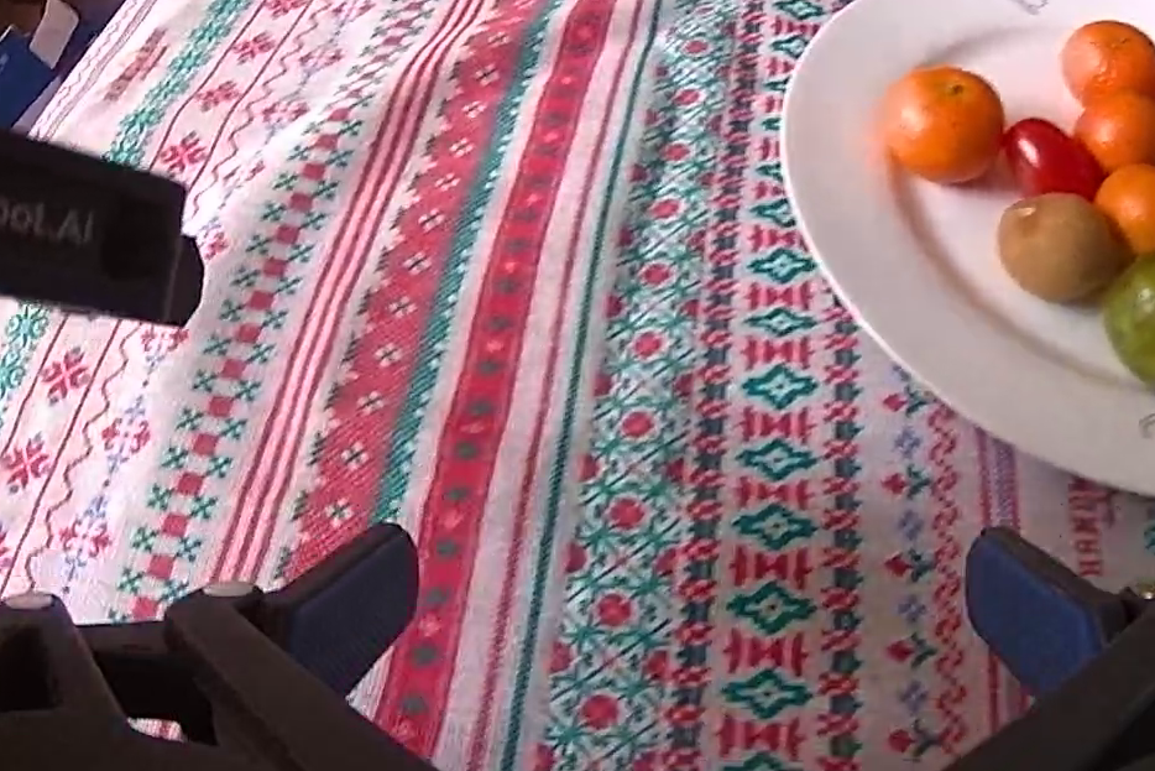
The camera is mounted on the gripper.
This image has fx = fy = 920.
Hey, quick question: would the orange at (x=940, y=115) be narrow enough for the gripper if the fingers open to 0.05 m? (Y/N)
=> Y
Which way does the red tomato at (x=1044, y=155) need to move, left or right, to be horizontally centred in the photo?
=> left
Imagine sliding the red tomato at (x=1044, y=155) to where the orange at (x=940, y=115) is: how far left/right, up/down and forward/back does it go, by the camera's axes?
=> left: 0.028 m, up: 0.010 m and forward: 0.002 m
